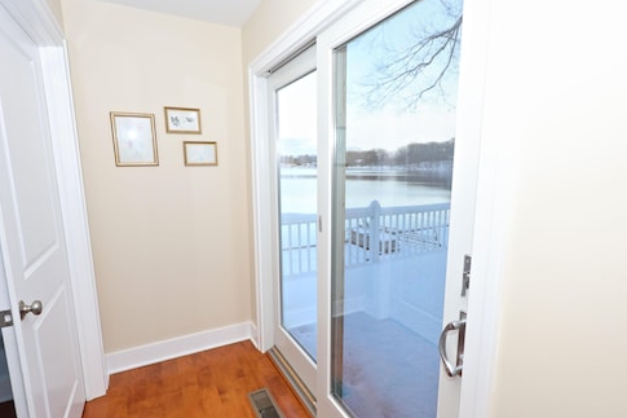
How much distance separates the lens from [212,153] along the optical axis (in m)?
2.39

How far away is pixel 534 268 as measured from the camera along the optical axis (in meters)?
0.69

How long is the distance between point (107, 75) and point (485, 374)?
246 centimetres

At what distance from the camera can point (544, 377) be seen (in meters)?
0.68

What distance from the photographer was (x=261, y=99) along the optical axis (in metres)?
2.23

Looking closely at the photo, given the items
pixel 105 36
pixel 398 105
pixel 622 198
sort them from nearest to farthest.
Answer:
pixel 622 198 < pixel 398 105 < pixel 105 36

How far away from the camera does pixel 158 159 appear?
7.30ft

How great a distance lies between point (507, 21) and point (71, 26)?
90.9 inches

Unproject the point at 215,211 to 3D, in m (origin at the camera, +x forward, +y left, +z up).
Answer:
(2.45, 0.73, -0.02)

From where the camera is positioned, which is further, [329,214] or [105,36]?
[105,36]

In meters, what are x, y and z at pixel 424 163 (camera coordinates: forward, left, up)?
(1.05, -0.37, 0.15)

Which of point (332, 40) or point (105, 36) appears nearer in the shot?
point (332, 40)

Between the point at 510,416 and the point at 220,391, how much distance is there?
1.80 metres

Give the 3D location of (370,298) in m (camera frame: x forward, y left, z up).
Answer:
(1.39, -0.25, -0.39)

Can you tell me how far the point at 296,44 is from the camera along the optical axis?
163 cm

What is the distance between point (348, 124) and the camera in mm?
1408

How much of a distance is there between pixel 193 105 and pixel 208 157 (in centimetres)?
36

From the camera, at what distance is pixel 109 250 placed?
85.5 inches

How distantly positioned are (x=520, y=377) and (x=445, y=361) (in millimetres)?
218

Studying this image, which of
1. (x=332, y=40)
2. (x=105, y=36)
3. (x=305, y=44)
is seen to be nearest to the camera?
(x=332, y=40)

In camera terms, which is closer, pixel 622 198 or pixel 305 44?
pixel 622 198

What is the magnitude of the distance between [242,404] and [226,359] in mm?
522

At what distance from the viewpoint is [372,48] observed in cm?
123
